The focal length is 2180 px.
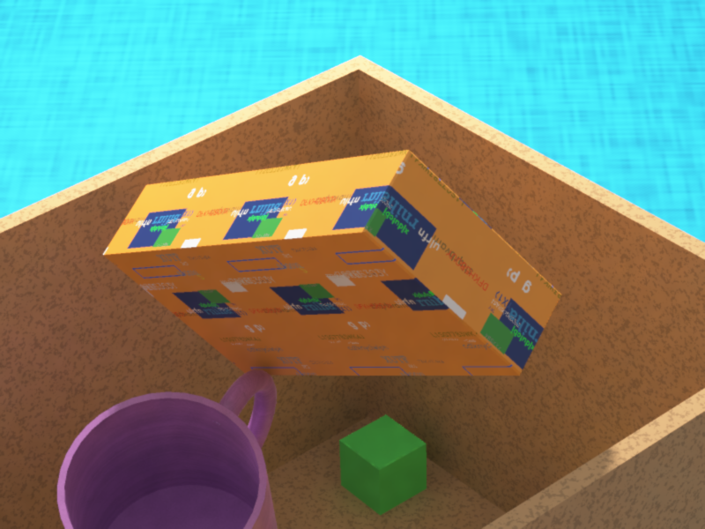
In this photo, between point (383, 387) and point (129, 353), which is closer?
point (129, 353)

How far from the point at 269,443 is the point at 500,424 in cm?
12.8

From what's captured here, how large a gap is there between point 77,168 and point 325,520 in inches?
15.12

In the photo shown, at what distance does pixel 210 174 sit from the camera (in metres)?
1.025

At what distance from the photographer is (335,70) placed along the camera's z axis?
3.487 feet

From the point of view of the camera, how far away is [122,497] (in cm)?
98.0

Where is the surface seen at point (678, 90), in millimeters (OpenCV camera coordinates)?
(219, -117, 1470)

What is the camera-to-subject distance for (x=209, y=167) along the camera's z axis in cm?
102.3

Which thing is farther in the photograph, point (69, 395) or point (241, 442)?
point (69, 395)

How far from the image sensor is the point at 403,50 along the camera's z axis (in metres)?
1.524

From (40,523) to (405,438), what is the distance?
0.639ft

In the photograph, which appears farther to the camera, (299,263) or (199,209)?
(199,209)

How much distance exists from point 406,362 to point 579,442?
197 mm

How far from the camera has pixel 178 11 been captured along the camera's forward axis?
1.579 m

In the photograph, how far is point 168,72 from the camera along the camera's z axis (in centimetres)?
150.7

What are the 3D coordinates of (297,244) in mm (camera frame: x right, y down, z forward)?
(-21, -8, 827)

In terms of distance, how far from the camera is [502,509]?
3.678 ft
